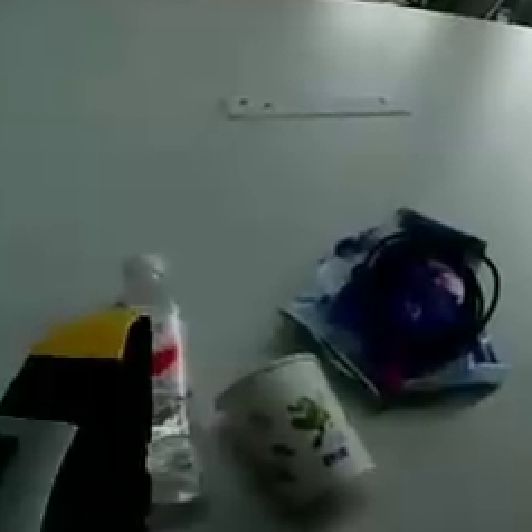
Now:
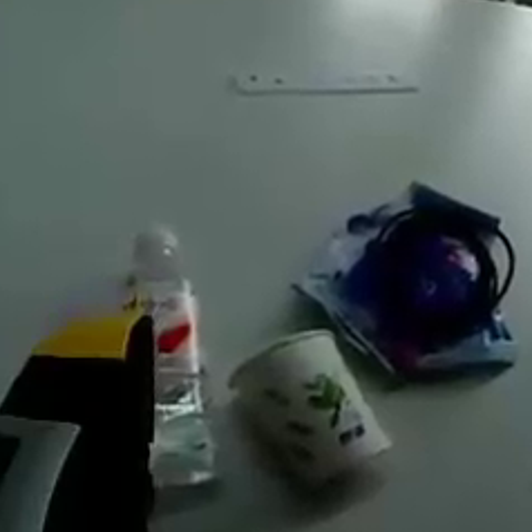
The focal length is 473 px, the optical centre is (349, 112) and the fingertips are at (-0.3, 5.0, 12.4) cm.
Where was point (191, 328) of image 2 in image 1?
[178, 352]
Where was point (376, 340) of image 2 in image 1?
[361, 364]
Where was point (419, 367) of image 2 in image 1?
[404, 390]
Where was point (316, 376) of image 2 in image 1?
[300, 399]
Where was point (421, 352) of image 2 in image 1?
[406, 375]
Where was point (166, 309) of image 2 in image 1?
[155, 332]
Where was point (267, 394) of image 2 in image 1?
[251, 417]
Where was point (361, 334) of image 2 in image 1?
[346, 357]
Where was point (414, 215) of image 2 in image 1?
[402, 239]
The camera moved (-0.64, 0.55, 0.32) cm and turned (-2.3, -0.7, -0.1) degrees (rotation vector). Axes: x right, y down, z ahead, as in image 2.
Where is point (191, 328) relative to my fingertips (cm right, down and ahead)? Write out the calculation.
Match in image 1: (178, 352)
Lens distortion: too large to triangulate
Estimated depth ≈ 23.5 cm
Right of the camera ≈ -8.9 cm
Down from the camera ≈ 12.1 cm
From the fingertips = (right, down, depth) - fingertips = (-8.9, 12.1, 23.5) - (-0.3, 5.0, 12.4) = (-8.6, 7.1, 11.1) cm
Would the fingertips close on that exact spot? no
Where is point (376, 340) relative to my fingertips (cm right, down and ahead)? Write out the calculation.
Match in image 1: (361, 364)
Lens distortion: large, but it mostly cancels out here
Corrected for the turn = (361, 364) rotated by (2.3, 0.7, 0.1) degrees = (366, 340)
Disparity in x = 366 - 376 = -10 px
Pixels from centre = 366 - 349 = 17 px
Depth = (focal length * move right - pixels from centre * move ahead) / disparity = (473 * (-0.64) - 17 * 0.32) / (-10) = (-302.72 - 5.44) / (-10) = -308.16 / (-10) = 30.8 cm
Right of the camera ≈ 1.9 cm
Down from the camera ≈ 16.2 cm
From the fingertips = (right, down, depth) - fingertips = (1.9, 16.2, 30.8) - (-0.3, 5.0, 12.4) = (2.2, 11.2, 18.4) cm
Would the fingertips close on that exact spot? no
